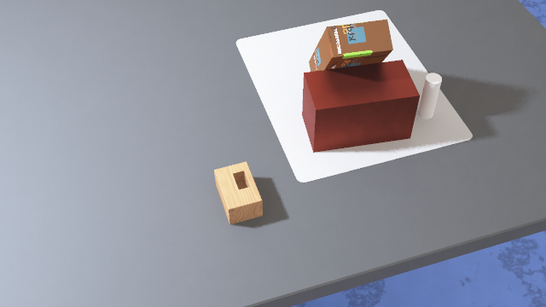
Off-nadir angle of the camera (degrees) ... 41°
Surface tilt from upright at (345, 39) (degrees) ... 57°
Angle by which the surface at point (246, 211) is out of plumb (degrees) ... 0°
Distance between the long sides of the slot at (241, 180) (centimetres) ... 1.4 centimetres
